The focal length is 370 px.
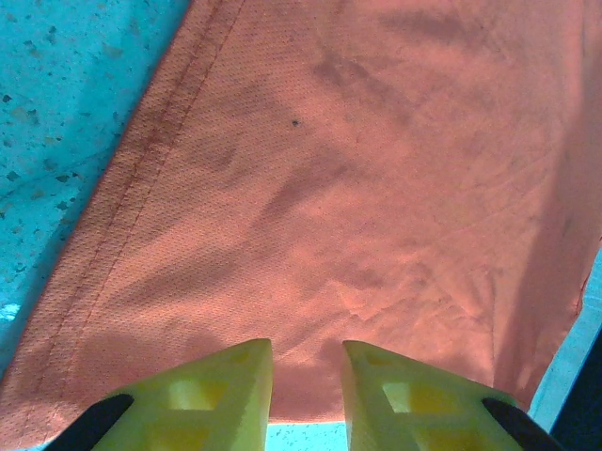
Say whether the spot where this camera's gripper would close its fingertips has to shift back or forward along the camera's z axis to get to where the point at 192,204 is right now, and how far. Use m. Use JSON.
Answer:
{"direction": "forward", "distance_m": 0.040}

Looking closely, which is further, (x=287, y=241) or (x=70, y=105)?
(x=287, y=241)

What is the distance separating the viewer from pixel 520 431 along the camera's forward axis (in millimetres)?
54

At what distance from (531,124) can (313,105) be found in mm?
209

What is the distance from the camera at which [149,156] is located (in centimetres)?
11.9

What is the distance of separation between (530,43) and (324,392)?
259mm

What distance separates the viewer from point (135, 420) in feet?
0.186

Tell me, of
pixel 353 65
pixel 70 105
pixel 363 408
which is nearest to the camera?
pixel 363 408

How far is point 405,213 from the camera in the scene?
0.210m

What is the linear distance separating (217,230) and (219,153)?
30 millimetres

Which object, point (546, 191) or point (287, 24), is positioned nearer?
point (287, 24)

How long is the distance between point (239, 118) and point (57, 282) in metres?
0.081

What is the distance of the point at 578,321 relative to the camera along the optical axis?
1.749ft

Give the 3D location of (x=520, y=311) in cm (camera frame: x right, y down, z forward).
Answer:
(22.5, 8.9, 37.2)

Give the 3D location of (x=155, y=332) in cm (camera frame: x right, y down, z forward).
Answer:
(-5.5, 4.1, 13.8)

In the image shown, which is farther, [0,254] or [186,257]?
[186,257]

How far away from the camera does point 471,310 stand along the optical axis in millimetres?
301

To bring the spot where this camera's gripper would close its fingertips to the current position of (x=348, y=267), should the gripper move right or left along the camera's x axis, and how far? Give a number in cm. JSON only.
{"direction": "right", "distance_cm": 2.4}

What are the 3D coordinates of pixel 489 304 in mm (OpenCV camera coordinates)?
(165, 70, 319)

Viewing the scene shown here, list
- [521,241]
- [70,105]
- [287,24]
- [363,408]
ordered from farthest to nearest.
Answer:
[521,241] → [287,24] → [70,105] → [363,408]

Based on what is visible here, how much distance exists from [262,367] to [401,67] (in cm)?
15.6

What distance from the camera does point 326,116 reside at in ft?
0.518

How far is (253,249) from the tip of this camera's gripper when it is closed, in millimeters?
70

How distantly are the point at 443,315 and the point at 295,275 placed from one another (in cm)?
15.4

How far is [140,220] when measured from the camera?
0.405ft

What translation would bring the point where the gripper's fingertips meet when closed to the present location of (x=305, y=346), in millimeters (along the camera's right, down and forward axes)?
(1, 29, 97)

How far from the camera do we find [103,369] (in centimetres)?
13.0
